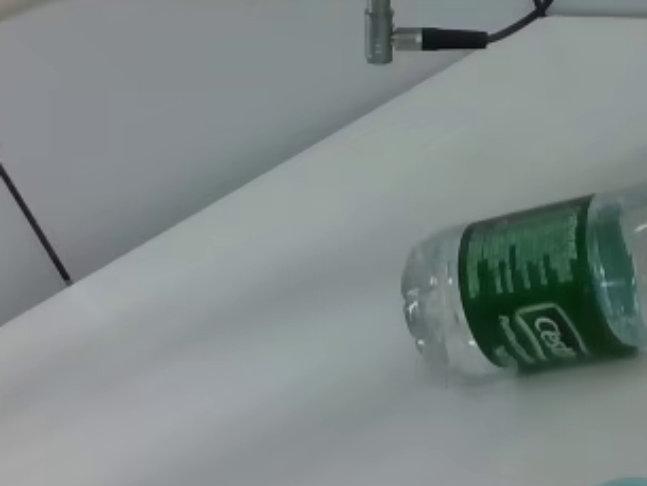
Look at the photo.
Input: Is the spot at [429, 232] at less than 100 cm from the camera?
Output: Yes.
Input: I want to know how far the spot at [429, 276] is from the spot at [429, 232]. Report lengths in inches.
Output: Approx. 7.8 in.
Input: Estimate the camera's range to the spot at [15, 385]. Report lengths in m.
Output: Approx. 0.760 m.
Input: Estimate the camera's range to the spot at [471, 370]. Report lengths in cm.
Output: Approx. 50.1 cm.
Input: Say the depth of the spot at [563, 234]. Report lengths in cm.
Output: Approx. 45.5 cm.
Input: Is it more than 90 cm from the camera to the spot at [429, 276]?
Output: No.
